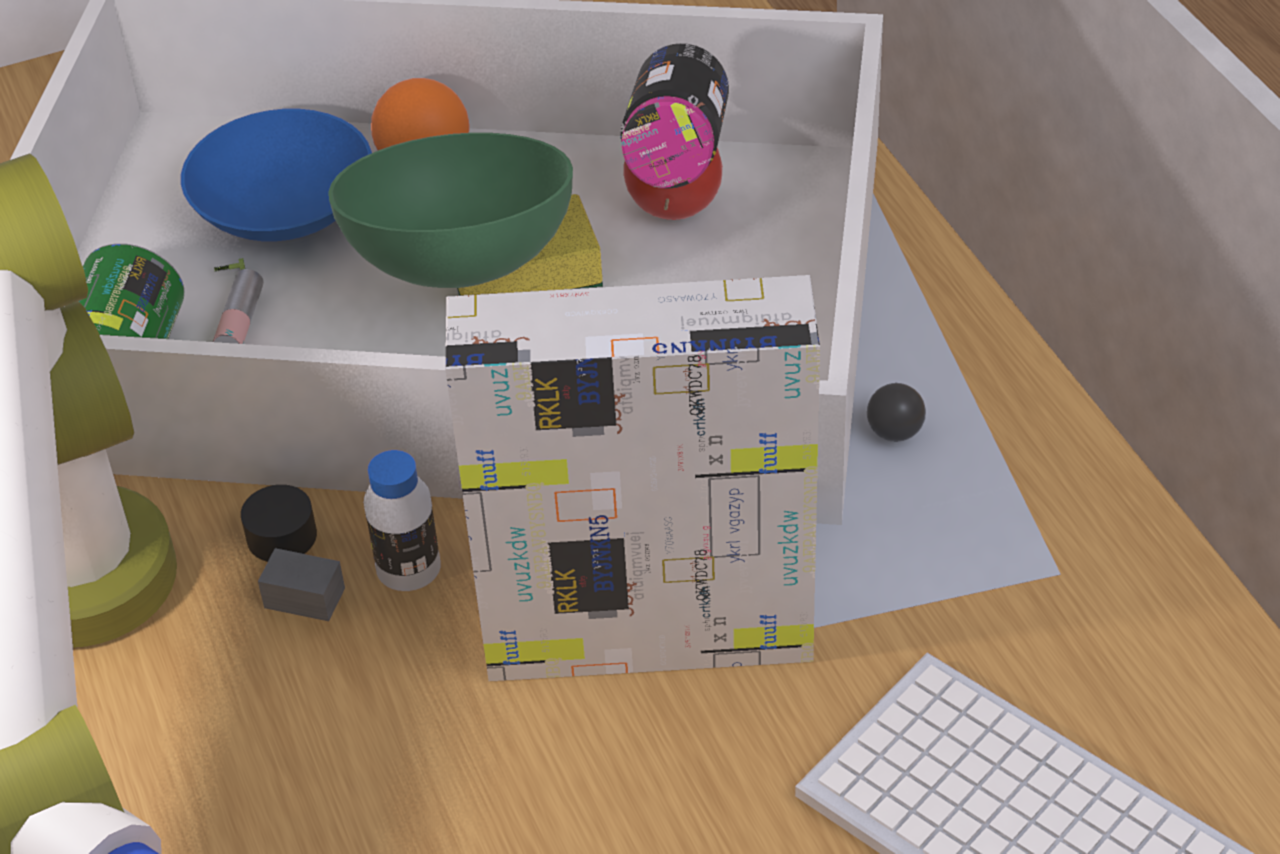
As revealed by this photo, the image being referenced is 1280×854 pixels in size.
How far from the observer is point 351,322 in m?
1.673

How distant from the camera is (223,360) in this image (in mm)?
1486

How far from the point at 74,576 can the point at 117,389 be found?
0.155 metres

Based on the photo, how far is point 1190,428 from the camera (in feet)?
6.085

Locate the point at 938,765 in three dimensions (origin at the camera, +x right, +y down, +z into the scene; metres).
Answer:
(0.176, 0.199, 1.365)

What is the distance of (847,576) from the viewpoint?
149.1 cm

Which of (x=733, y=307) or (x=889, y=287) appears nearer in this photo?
(x=733, y=307)

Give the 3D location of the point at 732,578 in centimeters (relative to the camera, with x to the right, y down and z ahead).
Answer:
(5.5, 9.0, 138.2)

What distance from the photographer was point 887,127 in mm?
2239

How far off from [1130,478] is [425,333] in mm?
505

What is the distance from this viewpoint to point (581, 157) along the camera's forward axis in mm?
1794

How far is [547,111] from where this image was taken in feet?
5.915

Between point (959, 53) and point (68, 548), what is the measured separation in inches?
37.81

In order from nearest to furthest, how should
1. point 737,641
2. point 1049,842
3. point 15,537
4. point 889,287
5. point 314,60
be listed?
point 15,537 → point 1049,842 → point 737,641 → point 889,287 → point 314,60

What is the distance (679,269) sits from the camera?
1.699m

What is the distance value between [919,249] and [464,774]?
0.558m

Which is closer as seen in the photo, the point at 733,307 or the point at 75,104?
the point at 733,307
